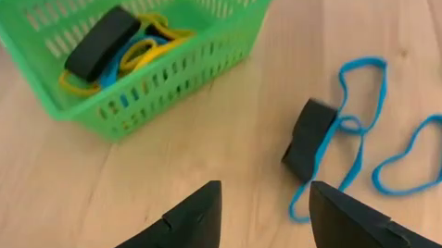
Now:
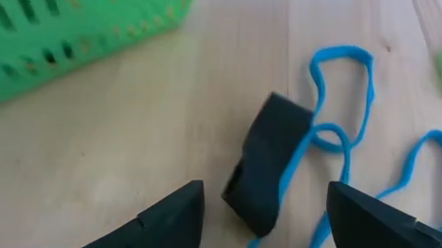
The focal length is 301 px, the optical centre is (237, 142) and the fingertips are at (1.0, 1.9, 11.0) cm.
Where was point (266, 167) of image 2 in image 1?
[305, 144]
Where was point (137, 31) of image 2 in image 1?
[223, 65]
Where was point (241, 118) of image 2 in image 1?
[290, 116]
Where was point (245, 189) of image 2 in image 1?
[292, 157]
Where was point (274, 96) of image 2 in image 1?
[310, 101]
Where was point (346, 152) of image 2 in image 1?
[362, 135]
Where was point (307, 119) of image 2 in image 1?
[333, 115]
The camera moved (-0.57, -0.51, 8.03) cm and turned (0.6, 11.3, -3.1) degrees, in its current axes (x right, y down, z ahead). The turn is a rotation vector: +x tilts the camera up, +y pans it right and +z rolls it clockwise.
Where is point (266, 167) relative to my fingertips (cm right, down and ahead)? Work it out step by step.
Match in image 1: (305, 144)
Lens distortion: small
Corrected for the turn = (305, 144) rotated by (-0.6, -11.3, 3.1) degrees = (244, 149)
Disparity in x = 244 − 266 = -22 px
Pixels from centre = 244 − 237 = 7 px
Depth = (focal length × move right − pixels from centre × move ahead) / disparity = (301 × (-0.57) − 7 × 8.03) / (-22) = (-171.57 − 56.21) / (-22) = -227.78 / (-22) = 10.4 cm
Right of the camera = (x − centre x) × depth / focal length = (266 − 237) × 10.4 / 301 = 1.0 cm
Down from the camera = (y − centre y) × depth / focal length = (167 − 142) × 10.4 / 301 = 0.9 cm
From the fingertips = (right, down, depth) − fingertips = (1.0, 0.9, 10.4) − (1.0, 1.9, 11.0) = (0.0, -1.0, -0.6) cm
Is that point where the fingertips would close? maybe
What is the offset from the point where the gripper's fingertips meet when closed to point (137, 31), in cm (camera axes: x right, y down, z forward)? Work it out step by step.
Match in image 1: (223, 65)
Lens distortion: small
Corrected for the turn = (223, 65) rotated by (-0.6, -11.3, 3.1) degrees = (167, 64)
Disparity in y = 64 − 31 = 33 px
Pixels from centre = 64 − 142 = -78 px
Depth = (focal length × move down − pixels from centre × move ahead) / disparity = (301 × (-0.51) − (-78) × 8.03) / 33 = (-153.51 − (-626.34)) / 33 = 472.83 / 33 = 14.3 cm
Right of the camera = (x − centre x) × depth / focal length = (137 − 237) × 14.3 / 301 = -4.8 cm
Down from the camera = (y − centre y) × depth / focal length = (31 − 142) × 14.3 / 301 = -5.3 cm
From the fingertips = (right, down, depth) − fingertips = (-4.8, -5.3, 14.3) − (1.0, 1.9, 11.0) = (-5.8, -7.2, 3.3) cm
Is that point where the fingertips would close? no
